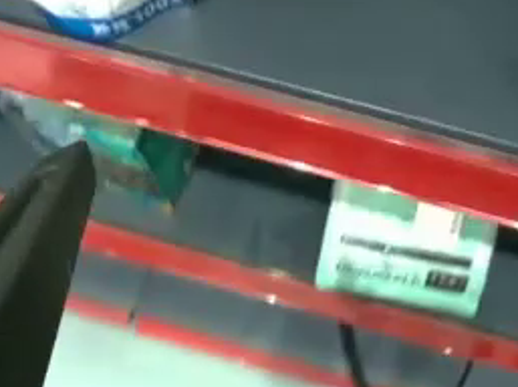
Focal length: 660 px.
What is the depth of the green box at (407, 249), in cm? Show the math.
Actual size ≈ 17.0 cm
Edges: (326, 233), (486, 265)
Size in pixels = √((486 - 326)² + (265 - 233)²) = 163 px
Distance from the camera = focal length × actual size / size in pixels = 660 × 17.0 / 163 = 68.8 cm
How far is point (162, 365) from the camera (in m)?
1.188
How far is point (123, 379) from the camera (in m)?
1.180
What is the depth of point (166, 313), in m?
1.058
